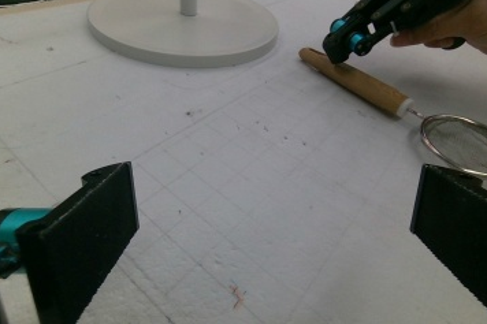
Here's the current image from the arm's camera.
Which edge should a side-to-side scan start from, right or left, if the small strainer at pixel (475, 149) is meant to come after the handle at pixel (378, 93)?
Left.

If this photo were rotated 90 degrees clockwise, would the handle at pixel (378, 93) be above or below the small strainer at pixel (475, 149)?
Above.

